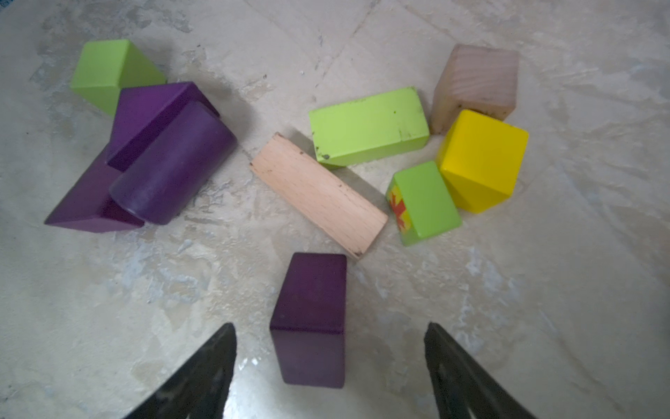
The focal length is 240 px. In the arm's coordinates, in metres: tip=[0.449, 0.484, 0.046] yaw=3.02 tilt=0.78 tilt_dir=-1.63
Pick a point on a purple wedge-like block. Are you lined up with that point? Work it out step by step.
Purple wedge-like block: pixel (308, 316)
Going straight down, the gripper lands at: (332, 342)
Error right in the image ≈ -0.009 m
Error up in the image ≈ 0.009 m
Image right, in the arm's axes = (cos(yaw), sin(yaw)) = (cos(3.02), sin(3.02)) = (-0.993, 0.121)
Image up, in the arm's axes = (-sin(yaw), cos(yaw)) = (-0.121, -0.993)
Move = error right × image right + error up × image up = -0.009 × (-0.993, 0.121) + 0.009 × (-0.121, -0.993) = (0.008, -0.010) m
New position = tip + move = (0.449, 0.484) + (0.008, -0.010) = (0.457, 0.474) m
Distance to move = √(0.008² + (-0.010)²) = 0.013 m
Lined up (within 0.02 m)? 0.013 < 0.02, so yes
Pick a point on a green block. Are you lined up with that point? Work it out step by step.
Green block: pixel (375, 127)
Going straight down, the gripper lands at: (332, 342)
Error right in the image ≈ 0.023 m
Error up in the image ≈ 0.094 m
Image right, in the arm's axes = (cos(yaw), sin(yaw)) = (cos(3.02), sin(3.02)) = (-0.993, 0.121)
Image up, in the arm's axes = (-sin(yaw), cos(yaw)) = (-0.121, -0.993)
Move = error right × image right + error up × image up = 0.023 × (-0.993, 0.121) + 0.094 × (-0.121, -0.993) = (-0.034, -0.091) m
New position = tip + move = (0.449, 0.484) + (-0.034, -0.091) = (0.415, 0.393) m
Distance to move = √((-0.034)² + (-0.091)²) = 0.097 m
Lined up (within 0.02 m)? 0.097 ≥ 0.02, so no
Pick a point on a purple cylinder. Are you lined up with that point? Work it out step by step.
Purple cylinder: pixel (161, 181)
Going straight down, the gripper lands at: (332, 342)
Error right in the image ≈ -0.084 m
Error up in the image ≈ 0.065 m
Image right, in the arm's axes = (cos(yaw), sin(yaw)) = (cos(3.02), sin(3.02)) = (-0.993, 0.121)
Image up, in the arm's axes = (-sin(yaw), cos(yaw)) = (-0.121, -0.993)
Move = error right × image right + error up × image up = -0.084 × (-0.993, 0.121) + 0.065 × (-0.121, -0.993) = (0.076, -0.075) m
New position = tip + move = (0.449, 0.484) + (0.076, -0.075) = (0.525, 0.409) m
Distance to move = √(0.076² + (-0.075)²) = 0.107 m
Lined up (within 0.02 m)? 0.107 ≥ 0.02, so no
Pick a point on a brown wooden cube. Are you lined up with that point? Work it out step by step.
Brown wooden cube: pixel (478, 82)
Going straight down, the gripper lands at: (332, 342)
Error right in the image ≈ 0.069 m
Error up in the image ≈ 0.105 m
Image right, in the arm's axes = (cos(yaw), sin(yaw)) = (cos(3.02), sin(3.02)) = (-0.993, 0.121)
Image up, in the arm's axes = (-sin(yaw), cos(yaw)) = (-0.121, -0.993)
Move = error right × image right + error up × image up = 0.069 × (-0.993, 0.121) + 0.105 × (-0.121, -0.993) = (-0.081, -0.096) m
New position = tip + move = (0.449, 0.484) + (-0.081, -0.096) = (0.368, 0.388) m
Distance to move = √((-0.081)² + (-0.096)²) = 0.126 m
Lined up (within 0.02 m)? 0.126 ≥ 0.02, so no
